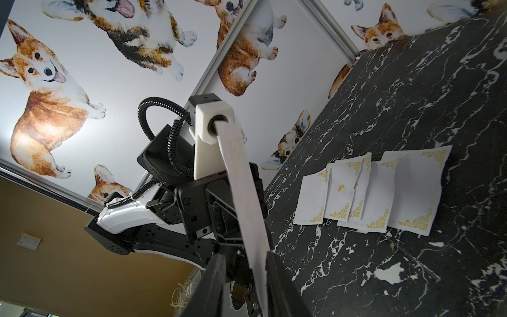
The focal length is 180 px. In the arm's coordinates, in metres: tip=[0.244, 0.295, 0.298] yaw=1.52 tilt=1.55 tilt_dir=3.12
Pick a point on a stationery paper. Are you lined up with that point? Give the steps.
Stationery paper: pixel (419, 168)
Going straight down, the gripper lands: below the image
Offset right in the image ≈ 0.129 m
Offset up in the image ≈ 0.202 m
Image right, in the arm's axes = (cos(yaw), sin(yaw)) = (cos(1.52), sin(1.52)) = (0.051, 0.999)
Image up, in the arm's axes = (-sin(yaw), cos(yaw)) = (-0.999, 0.051)
Move = offset right * image right + offset up * image up = 0.129 * (0.051, 0.999) + 0.202 * (-0.999, 0.051) = (-0.195, 0.139) m
Target = tip + move = (0.244, 0.295) + (-0.195, 0.139) = (0.049, 0.434) m
Length of the move = sqrt((-0.195)^2 + 0.139^2) = 0.239 m
Lined up (within 0.02 m)? 0.239 >= 0.02, so no
